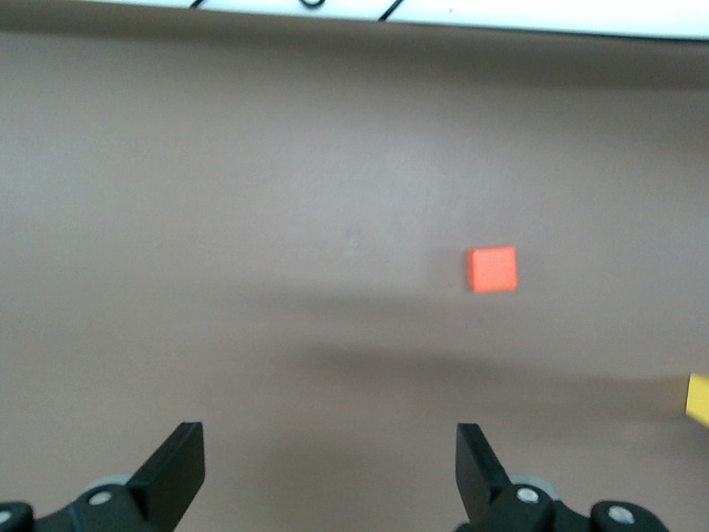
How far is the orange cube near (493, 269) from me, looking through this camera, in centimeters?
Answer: 50.9 centimeters from the camera.
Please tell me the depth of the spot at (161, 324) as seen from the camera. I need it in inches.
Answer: I'd estimate 23.2 inches.
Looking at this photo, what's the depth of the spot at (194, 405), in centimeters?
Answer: 60.1 centimeters.
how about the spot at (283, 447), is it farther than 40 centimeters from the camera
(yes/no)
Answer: Yes
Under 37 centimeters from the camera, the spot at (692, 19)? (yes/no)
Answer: No
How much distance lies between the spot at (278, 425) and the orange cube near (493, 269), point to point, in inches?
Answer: roughly 14.1 inches
